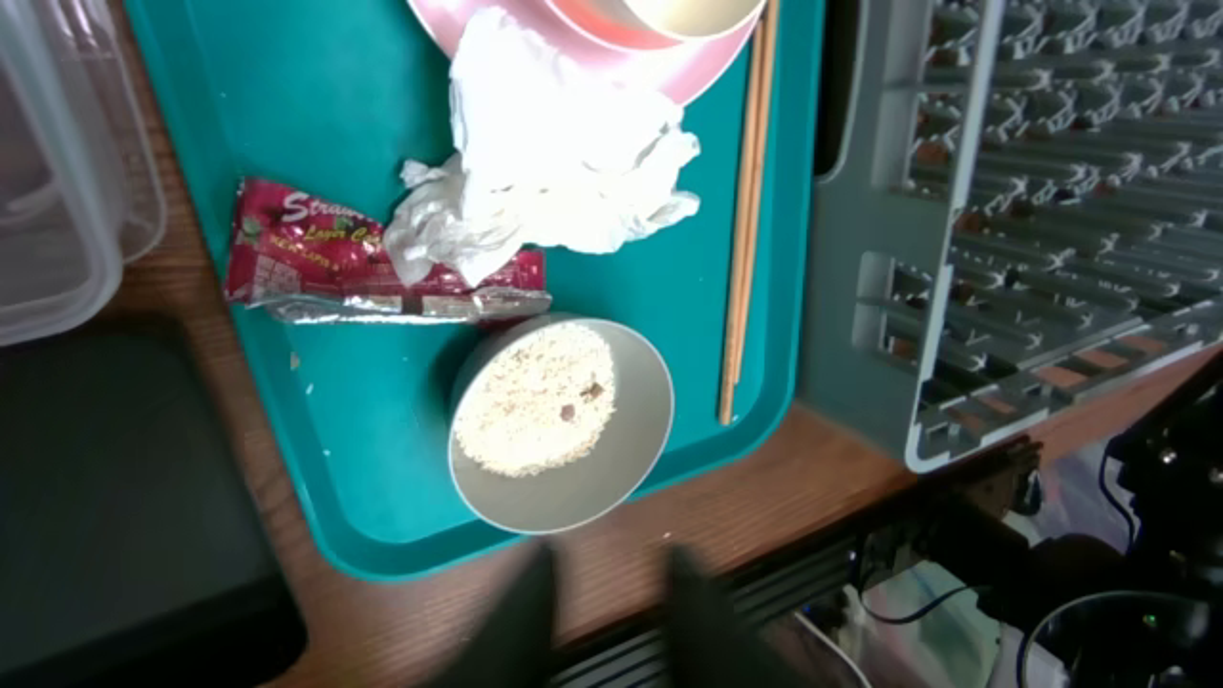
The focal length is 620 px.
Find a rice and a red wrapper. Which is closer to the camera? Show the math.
Rice: pixel (537, 409), depth ≈ 32.7 cm
Red wrapper: pixel (312, 270), depth ≈ 25.4 cm
Depths: 25.4 < 32.7
Answer: red wrapper
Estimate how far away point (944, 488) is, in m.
0.561
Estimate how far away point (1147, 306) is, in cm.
54.5
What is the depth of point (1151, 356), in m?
0.506
